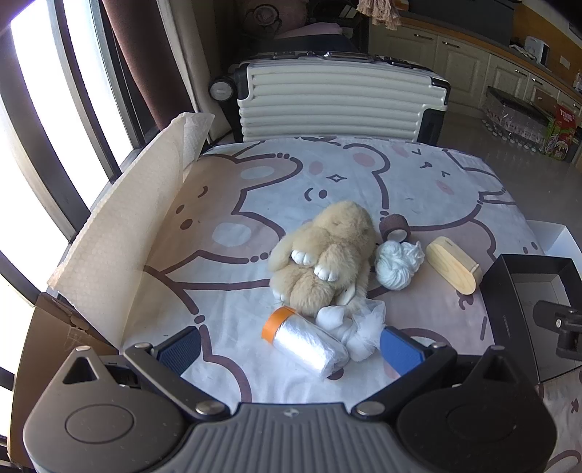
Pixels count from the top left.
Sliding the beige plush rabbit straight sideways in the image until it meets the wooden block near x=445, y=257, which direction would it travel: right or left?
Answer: right
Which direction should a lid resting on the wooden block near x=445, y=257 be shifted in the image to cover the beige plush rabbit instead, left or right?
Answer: left
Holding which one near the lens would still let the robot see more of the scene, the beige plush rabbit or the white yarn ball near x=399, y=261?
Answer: the white yarn ball
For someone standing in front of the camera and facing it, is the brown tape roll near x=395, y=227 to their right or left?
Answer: left
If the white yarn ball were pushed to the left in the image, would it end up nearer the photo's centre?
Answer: yes
